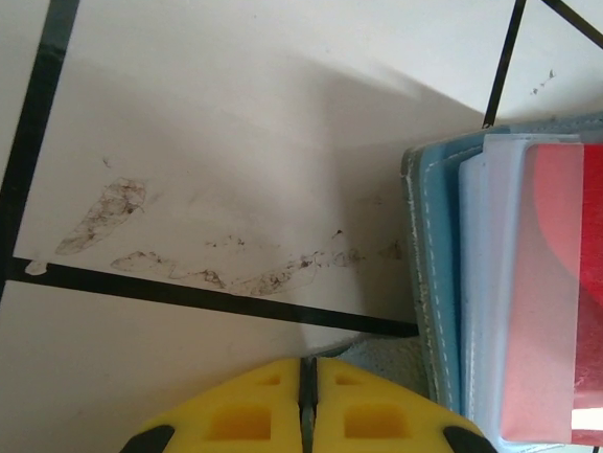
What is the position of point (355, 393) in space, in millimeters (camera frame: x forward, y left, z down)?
(73, -10, 30)

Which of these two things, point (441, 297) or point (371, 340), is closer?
point (441, 297)

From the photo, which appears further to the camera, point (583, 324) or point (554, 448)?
point (554, 448)

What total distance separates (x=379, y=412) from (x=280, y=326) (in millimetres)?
30

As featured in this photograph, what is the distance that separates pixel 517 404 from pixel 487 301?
2.2 centimetres

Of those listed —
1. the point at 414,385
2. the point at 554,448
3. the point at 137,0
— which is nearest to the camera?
the point at 137,0

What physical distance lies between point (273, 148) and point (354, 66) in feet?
0.088

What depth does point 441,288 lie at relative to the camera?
0.251 ft

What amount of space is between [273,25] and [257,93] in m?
0.014

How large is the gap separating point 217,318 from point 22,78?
54 millimetres

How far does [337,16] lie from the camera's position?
89mm

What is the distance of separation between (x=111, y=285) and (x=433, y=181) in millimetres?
61

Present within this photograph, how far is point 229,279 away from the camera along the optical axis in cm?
8.5

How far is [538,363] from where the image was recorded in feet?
0.256

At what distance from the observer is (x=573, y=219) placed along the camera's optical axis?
76 mm

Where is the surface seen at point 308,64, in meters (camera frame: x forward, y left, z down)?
(0.087, -0.002, -0.034)

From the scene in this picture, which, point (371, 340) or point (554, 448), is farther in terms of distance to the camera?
point (554, 448)

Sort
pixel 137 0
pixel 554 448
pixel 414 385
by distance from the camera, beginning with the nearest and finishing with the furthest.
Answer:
pixel 137 0 → pixel 414 385 → pixel 554 448

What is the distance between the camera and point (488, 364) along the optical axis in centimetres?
7.8

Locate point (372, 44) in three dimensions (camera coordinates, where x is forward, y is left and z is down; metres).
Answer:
(0.093, -0.016, -0.041)

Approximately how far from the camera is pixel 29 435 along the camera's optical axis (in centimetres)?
7.2

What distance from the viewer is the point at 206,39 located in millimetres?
78

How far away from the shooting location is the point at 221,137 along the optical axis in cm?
8.1
